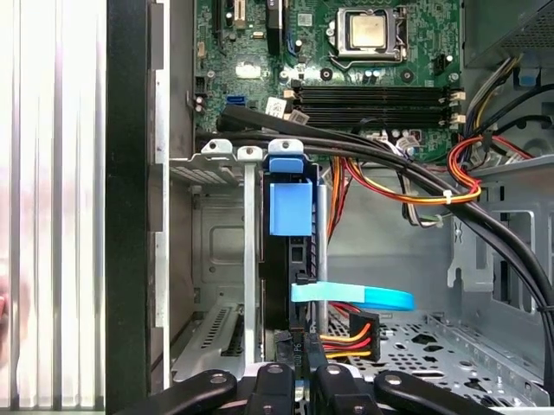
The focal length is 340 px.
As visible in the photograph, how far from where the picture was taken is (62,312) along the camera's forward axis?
0.325m

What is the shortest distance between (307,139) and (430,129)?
14.5 centimetres

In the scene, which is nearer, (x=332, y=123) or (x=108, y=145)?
(x=108, y=145)

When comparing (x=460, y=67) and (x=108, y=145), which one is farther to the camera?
(x=460, y=67)

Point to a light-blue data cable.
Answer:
(355, 298)

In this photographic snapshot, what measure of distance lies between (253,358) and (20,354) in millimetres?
285

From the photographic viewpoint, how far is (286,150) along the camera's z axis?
169 mm

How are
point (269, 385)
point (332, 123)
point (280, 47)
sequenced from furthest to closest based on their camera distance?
point (332, 123) > point (280, 47) > point (269, 385)

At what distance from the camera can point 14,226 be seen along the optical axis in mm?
324

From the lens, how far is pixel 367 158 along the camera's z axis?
0.829 feet

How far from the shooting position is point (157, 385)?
159 mm

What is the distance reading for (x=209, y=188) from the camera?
0.323m

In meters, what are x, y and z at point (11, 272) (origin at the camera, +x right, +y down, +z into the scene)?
(-0.254, 0.058, 0.324)

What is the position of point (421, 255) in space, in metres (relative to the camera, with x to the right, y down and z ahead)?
(0.140, 0.042, 0.331)

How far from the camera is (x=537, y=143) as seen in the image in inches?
12.82

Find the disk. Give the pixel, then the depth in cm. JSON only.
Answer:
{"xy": [287, 260], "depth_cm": 17.6}

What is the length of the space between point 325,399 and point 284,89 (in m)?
0.272

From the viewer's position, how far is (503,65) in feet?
1.000

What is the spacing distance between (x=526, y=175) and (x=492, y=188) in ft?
0.128
